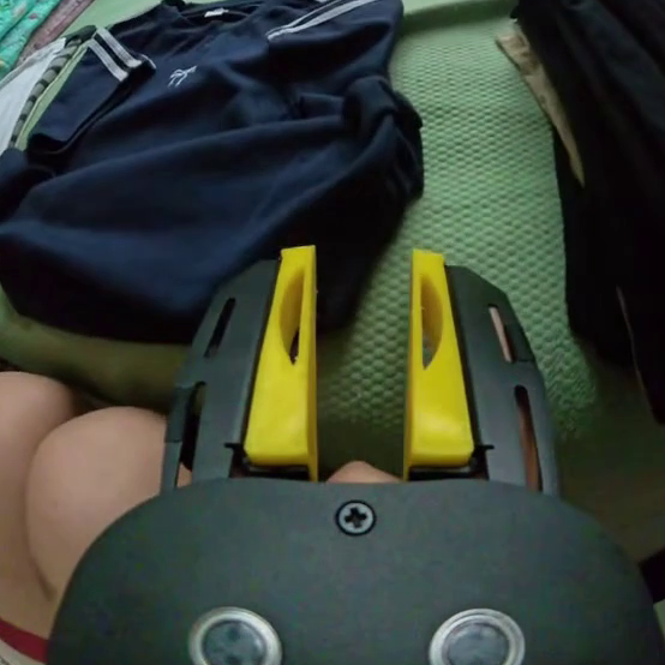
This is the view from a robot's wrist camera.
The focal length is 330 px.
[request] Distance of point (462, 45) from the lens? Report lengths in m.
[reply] 0.217
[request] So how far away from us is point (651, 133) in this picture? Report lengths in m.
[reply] 0.083
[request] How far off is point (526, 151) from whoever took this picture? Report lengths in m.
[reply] 0.189
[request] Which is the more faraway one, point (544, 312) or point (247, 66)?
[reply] point (247, 66)
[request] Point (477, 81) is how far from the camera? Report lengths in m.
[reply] 0.204
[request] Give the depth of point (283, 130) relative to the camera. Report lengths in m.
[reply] 0.198
